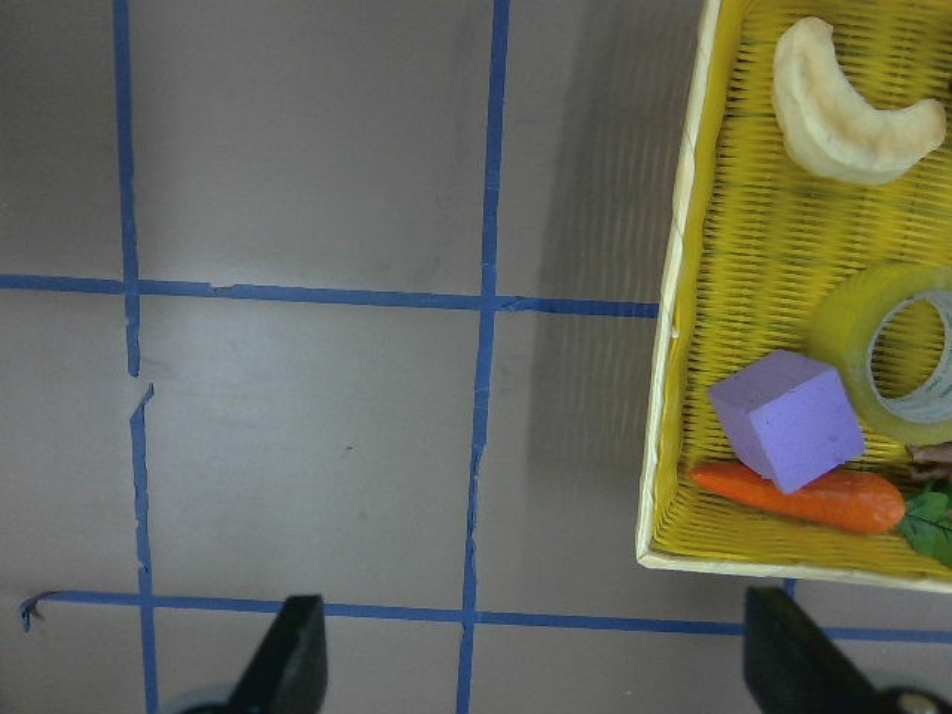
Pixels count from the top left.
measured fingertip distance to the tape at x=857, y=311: 36.2 centimeters.
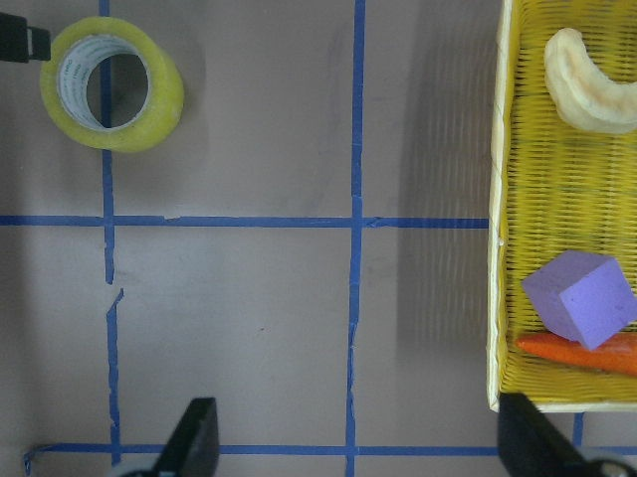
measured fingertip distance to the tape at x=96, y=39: 39.2 centimeters.
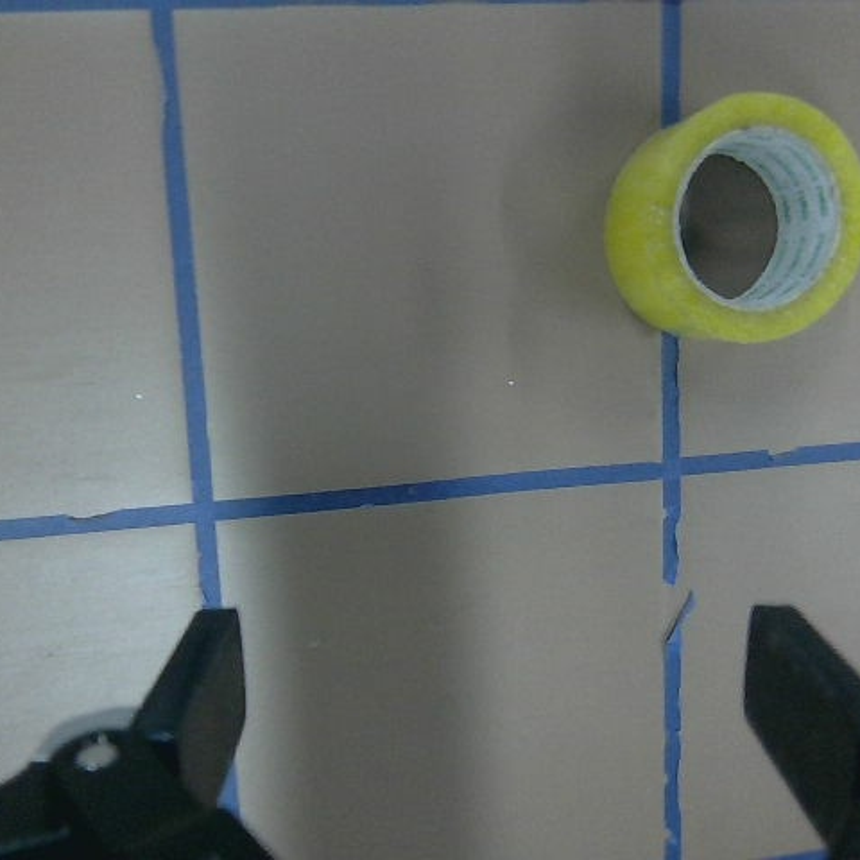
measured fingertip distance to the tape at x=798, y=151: 31.3 centimeters.
